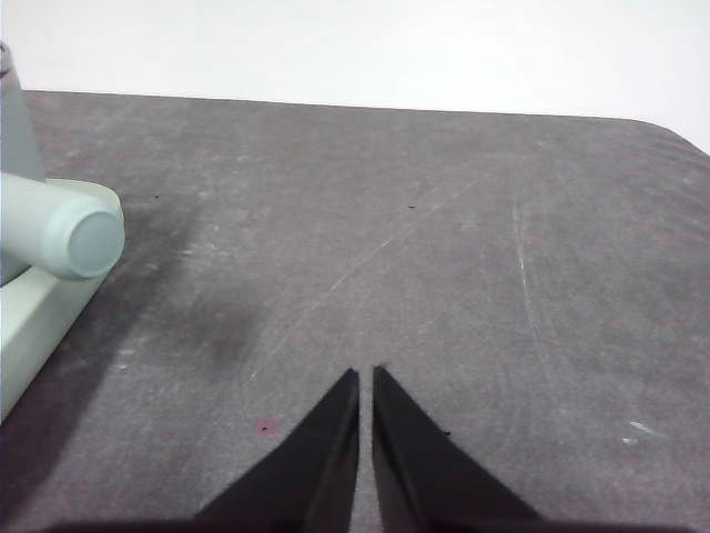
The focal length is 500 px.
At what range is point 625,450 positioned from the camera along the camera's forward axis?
0.822ft

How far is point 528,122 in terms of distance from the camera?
0.672 metres

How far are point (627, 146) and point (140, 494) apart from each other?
63.3 cm

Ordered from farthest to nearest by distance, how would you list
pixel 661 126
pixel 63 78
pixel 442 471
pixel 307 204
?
pixel 661 126, pixel 63 78, pixel 307 204, pixel 442 471

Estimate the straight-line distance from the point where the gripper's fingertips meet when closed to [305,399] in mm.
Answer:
150

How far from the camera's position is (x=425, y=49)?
25.46 inches

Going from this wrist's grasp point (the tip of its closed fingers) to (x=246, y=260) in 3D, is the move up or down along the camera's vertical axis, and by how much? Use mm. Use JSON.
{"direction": "up", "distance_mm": 33}

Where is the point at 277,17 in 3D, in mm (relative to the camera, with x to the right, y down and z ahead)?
(-107, -308, 624)

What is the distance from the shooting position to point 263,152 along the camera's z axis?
0.529 meters

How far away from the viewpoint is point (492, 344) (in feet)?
1.008

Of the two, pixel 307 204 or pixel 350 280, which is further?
pixel 307 204

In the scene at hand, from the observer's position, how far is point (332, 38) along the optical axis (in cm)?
63.8

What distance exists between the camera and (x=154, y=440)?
23.8 centimetres

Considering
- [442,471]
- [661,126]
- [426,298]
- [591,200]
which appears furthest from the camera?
[661,126]

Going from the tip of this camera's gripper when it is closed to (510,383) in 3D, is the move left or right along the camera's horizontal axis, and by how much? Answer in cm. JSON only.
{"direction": "right", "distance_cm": 8.2}

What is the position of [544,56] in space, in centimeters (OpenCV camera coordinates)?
(23.4, -27.2, 65.4)

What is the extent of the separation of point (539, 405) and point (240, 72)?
1.861 ft

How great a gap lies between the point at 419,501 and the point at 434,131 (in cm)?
59.2

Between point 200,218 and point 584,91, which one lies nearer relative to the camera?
point 200,218

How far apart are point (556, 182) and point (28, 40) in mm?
661

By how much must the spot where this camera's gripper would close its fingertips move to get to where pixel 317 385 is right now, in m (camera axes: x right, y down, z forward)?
(-0.026, 0.036, 0.149)

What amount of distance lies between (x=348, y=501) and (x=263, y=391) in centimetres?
17.4

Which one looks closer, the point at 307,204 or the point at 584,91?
the point at 307,204

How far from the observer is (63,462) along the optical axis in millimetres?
225

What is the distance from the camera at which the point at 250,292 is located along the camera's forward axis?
0.334m

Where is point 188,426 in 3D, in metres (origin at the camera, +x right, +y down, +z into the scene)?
(-0.086, 0.079, 0.245)

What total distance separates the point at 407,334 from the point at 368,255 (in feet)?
0.293
